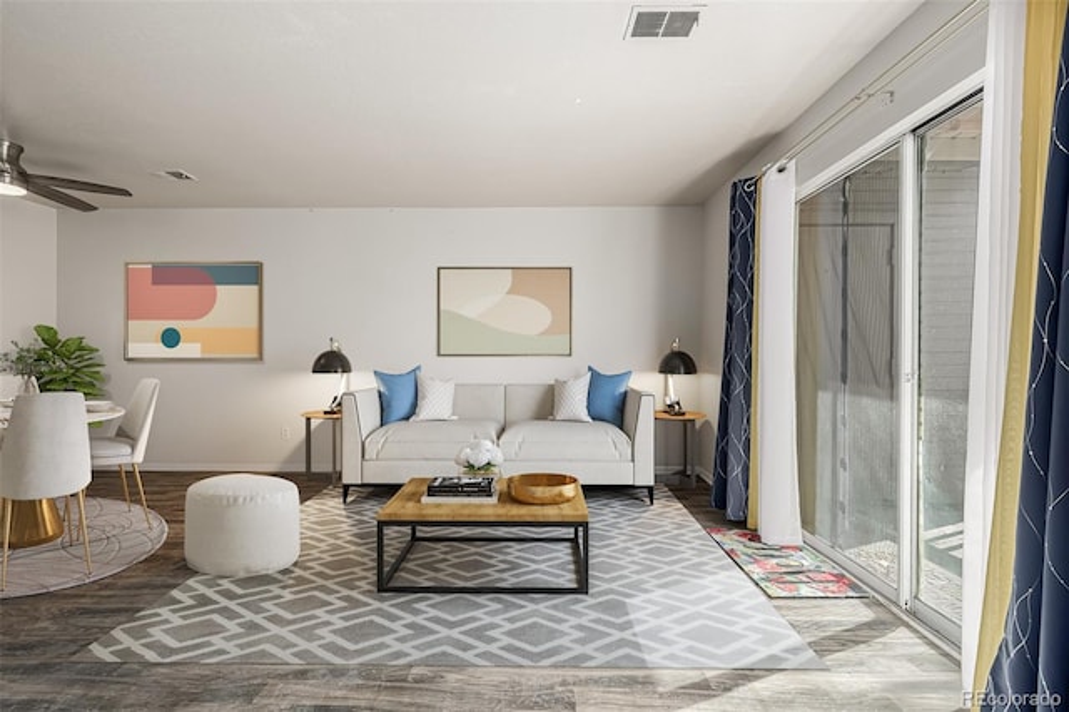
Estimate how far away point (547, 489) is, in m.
3.258
